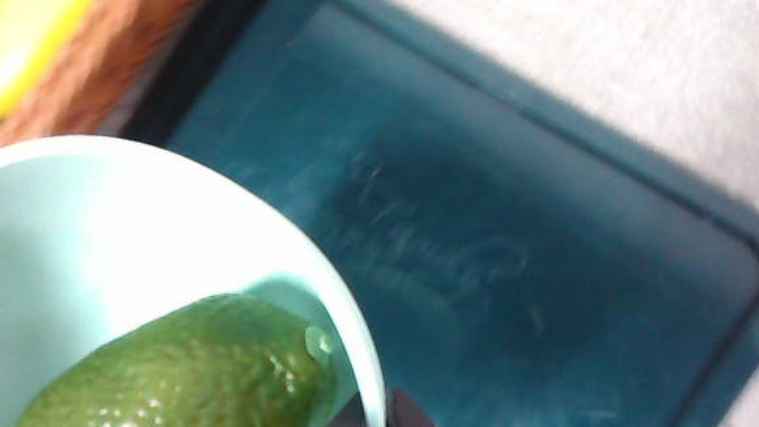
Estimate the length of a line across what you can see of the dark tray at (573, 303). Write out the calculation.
Actual span ≈ 26.9 cm
Edge pixels: (178, 47), (720, 418)
Apparent span = √((720 - 178)² + (418 - 47)²) = 657 px
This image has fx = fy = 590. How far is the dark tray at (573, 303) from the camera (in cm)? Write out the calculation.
Depth = focal length × actual span / apparent span = 590 × 26.9 / 657 = 24.2 cm
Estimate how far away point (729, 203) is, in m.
0.218
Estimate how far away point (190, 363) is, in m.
0.120
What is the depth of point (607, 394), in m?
0.222
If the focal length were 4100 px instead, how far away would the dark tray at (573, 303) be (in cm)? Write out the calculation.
Depth = focal length × actual span / apparent span = 4100 × 26.9 / 657 = 167.9 cm
